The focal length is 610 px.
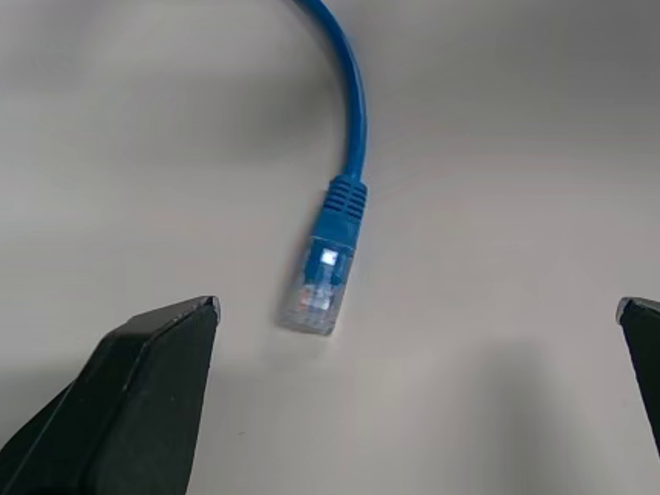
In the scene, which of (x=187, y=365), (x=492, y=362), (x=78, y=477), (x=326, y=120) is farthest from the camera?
(x=326, y=120)

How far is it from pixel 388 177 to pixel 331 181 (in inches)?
0.60

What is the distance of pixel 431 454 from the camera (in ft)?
0.379

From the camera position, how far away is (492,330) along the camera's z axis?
129 millimetres

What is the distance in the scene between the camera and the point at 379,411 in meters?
0.122

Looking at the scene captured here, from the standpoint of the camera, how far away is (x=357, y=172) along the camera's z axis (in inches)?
6.03

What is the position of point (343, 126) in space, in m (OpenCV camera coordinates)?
(0.004, -0.032, 0.165)

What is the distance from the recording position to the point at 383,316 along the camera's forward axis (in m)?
0.134

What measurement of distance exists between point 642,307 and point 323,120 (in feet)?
0.330

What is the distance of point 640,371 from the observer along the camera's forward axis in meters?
0.091

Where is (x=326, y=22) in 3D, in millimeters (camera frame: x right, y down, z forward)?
(-1, -67, 184)

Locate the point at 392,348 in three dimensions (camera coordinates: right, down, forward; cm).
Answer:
(1.4, 2.2, 12.9)

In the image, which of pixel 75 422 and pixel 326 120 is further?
pixel 326 120

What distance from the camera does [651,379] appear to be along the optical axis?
0.288 ft

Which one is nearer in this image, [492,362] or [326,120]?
[492,362]

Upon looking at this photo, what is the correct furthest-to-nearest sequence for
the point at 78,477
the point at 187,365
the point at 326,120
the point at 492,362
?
the point at 326,120 > the point at 492,362 > the point at 187,365 > the point at 78,477

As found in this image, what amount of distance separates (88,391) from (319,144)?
106 mm

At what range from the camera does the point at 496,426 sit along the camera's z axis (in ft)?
0.384

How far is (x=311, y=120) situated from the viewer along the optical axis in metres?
0.167

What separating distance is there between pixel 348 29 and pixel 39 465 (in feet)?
0.511

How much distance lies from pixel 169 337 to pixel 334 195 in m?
0.074

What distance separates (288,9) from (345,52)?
0.030 m
